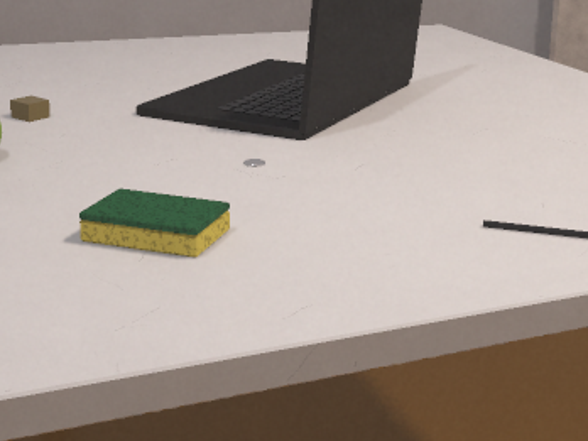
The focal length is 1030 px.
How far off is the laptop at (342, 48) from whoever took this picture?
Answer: 115.8 cm.
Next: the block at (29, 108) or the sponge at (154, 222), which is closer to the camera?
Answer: The sponge.
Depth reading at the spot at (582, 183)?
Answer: 100.4 cm.
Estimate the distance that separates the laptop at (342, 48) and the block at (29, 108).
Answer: 36.2 cm.
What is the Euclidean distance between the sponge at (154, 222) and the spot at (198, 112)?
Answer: 39.7 cm.
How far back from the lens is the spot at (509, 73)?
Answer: 148.6 cm.
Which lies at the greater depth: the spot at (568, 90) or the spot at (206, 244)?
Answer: The spot at (568, 90).
